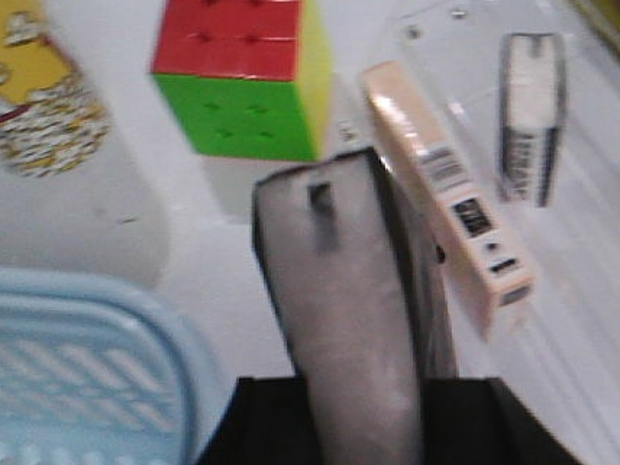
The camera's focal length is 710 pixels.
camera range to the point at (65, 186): 511 millimeters.
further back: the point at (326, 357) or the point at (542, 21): The point at (542, 21).
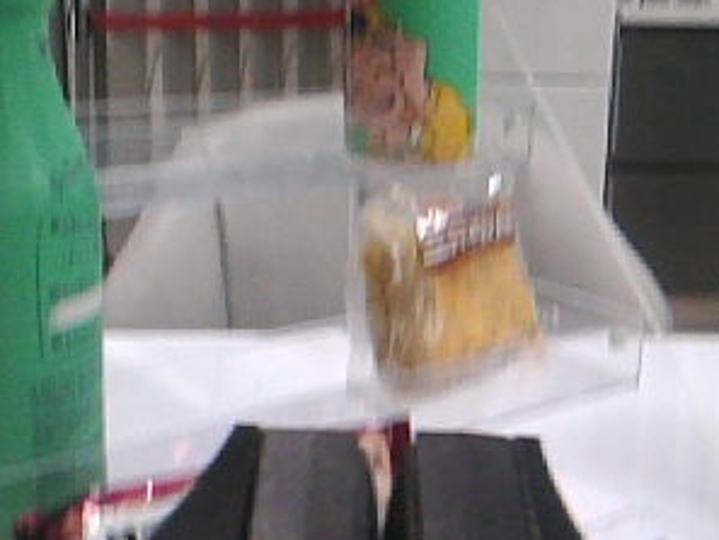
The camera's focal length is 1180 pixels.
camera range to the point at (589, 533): 626 millimeters.
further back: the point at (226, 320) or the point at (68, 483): The point at (226, 320).
